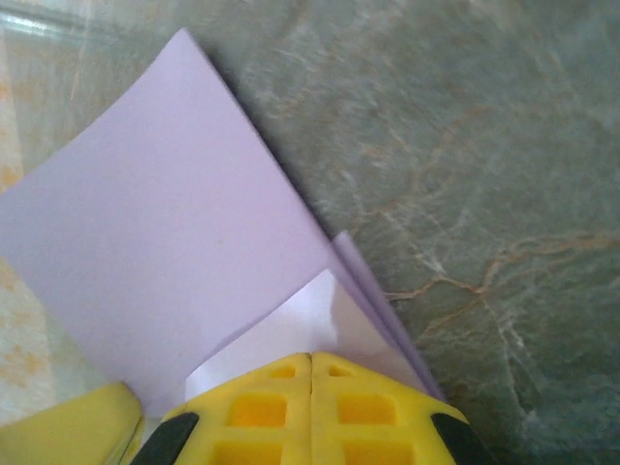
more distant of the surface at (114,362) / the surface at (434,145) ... the surface at (114,362)
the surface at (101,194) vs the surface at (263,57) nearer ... the surface at (263,57)
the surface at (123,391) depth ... 13 centimetres
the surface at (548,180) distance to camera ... 6 centimetres
